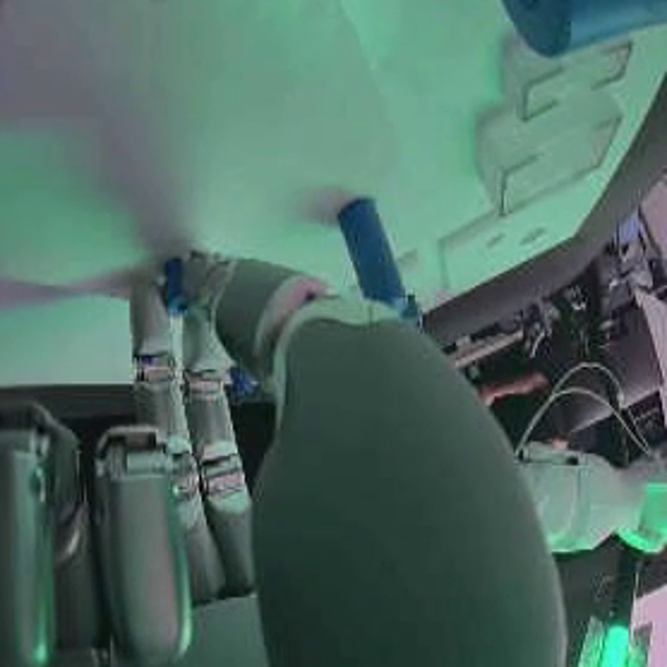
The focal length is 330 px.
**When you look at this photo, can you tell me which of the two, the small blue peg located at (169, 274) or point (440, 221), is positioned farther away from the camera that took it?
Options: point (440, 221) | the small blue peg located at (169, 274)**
point (440, 221)

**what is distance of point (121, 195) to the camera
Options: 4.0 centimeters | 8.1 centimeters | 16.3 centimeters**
8.1 centimeters

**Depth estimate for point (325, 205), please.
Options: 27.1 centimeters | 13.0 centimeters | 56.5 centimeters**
13.0 centimeters

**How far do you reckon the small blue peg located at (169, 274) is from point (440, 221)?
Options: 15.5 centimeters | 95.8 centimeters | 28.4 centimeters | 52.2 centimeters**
15.5 centimeters

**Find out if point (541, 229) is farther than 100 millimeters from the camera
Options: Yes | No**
Yes

